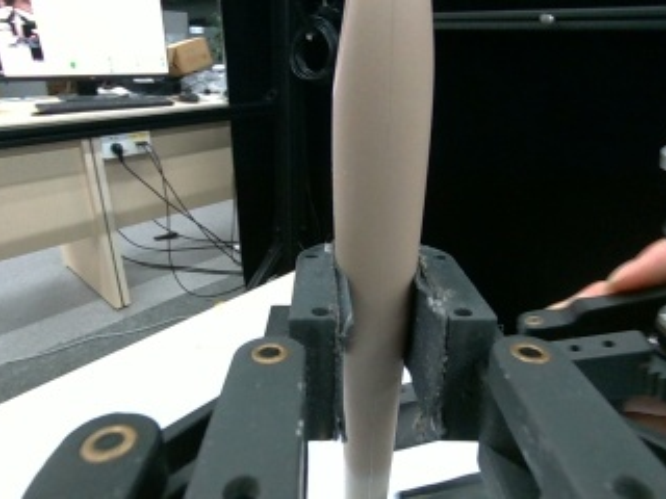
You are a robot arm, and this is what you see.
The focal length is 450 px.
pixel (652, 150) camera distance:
0.84m
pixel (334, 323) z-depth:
0.08m
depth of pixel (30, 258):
2.23m
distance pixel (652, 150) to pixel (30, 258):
2.53m
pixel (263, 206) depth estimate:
1.53m
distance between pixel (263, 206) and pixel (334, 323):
1.48m
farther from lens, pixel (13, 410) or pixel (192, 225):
Pixel (192, 225)
